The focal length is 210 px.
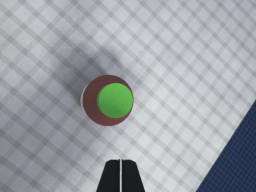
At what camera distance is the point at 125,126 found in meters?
0.294

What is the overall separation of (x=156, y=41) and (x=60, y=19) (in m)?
0.140

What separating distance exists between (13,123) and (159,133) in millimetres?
198

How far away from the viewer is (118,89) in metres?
0.178

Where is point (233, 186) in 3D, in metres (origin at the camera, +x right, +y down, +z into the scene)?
(0.618, 0.533, 1.280)

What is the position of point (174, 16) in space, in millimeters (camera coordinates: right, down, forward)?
(72, -124, 318)

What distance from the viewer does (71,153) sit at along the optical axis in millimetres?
274

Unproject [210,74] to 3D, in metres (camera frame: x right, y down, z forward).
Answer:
(0.131, -0.034, 0.333)

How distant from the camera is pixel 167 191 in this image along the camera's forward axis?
0.309 m

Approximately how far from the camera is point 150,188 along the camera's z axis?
11.92 inches

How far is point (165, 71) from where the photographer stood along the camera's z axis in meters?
0.312

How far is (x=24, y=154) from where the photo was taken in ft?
0.849

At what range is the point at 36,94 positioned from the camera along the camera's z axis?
0.864 feet

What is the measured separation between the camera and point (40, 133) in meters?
0.264
